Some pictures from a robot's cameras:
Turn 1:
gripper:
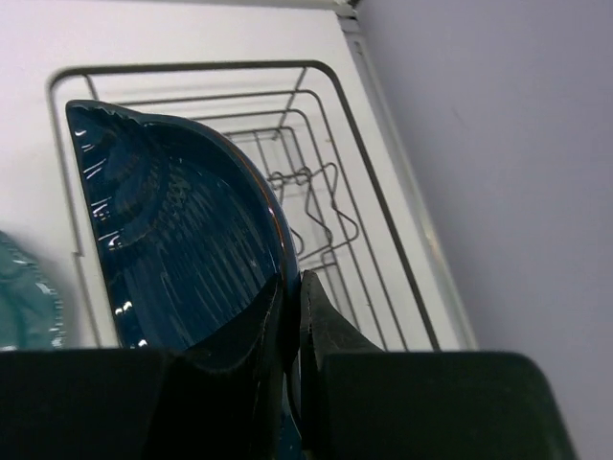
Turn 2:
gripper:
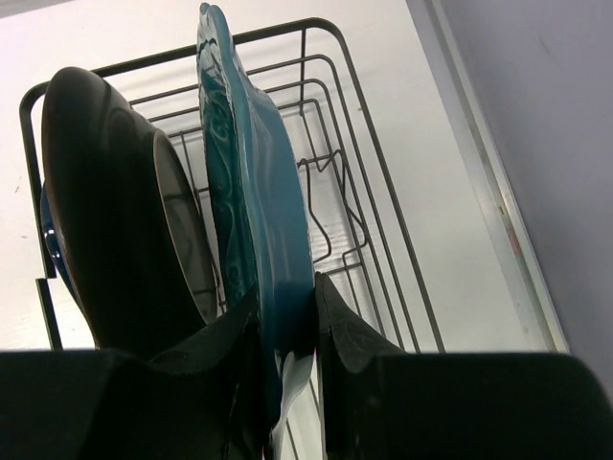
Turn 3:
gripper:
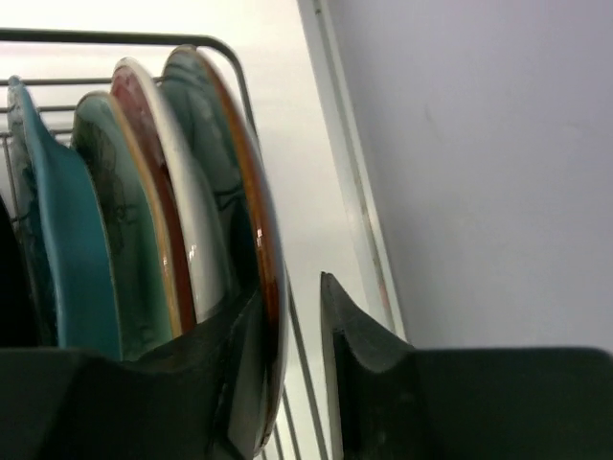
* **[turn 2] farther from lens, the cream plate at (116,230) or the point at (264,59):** The point at (264,59)
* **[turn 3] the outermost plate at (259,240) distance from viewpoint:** 12.4 centimetres
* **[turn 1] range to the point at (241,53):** 48.1 centimetres
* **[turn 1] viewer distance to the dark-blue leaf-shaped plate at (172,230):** 19.0 centimetres
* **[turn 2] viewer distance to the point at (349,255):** 37.9 centimetres
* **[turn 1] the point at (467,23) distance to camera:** 44.2 centimetres
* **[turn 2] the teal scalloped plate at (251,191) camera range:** 10.8 centimetres
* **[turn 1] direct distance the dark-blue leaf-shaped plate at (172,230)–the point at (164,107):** 28.3 centimetres
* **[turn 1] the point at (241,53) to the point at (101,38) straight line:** 16.0 centimetres
